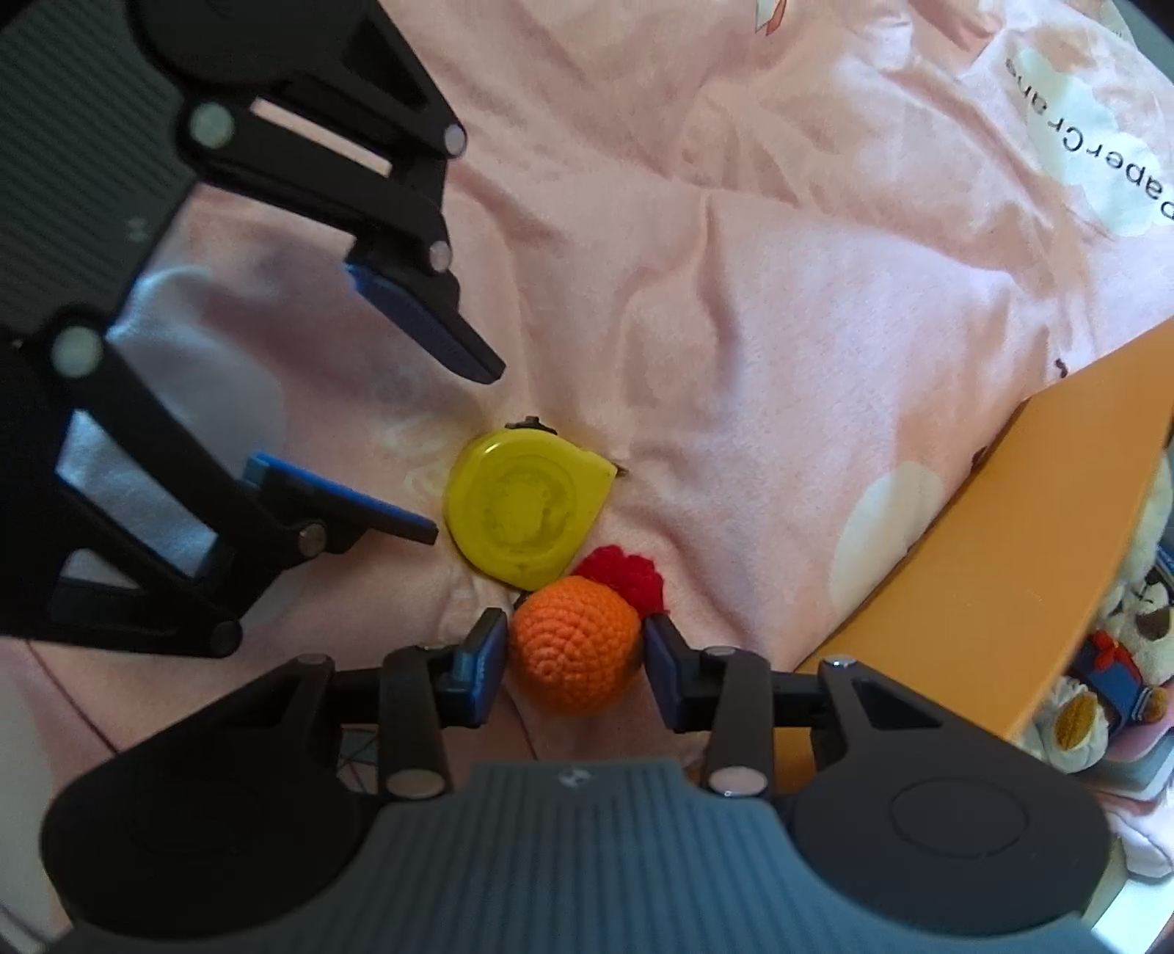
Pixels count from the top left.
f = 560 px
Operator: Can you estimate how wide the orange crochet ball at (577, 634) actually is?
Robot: A grasp on the orange crochet ball at (577, 634) requires a jaw opening of about 3.5 cm.
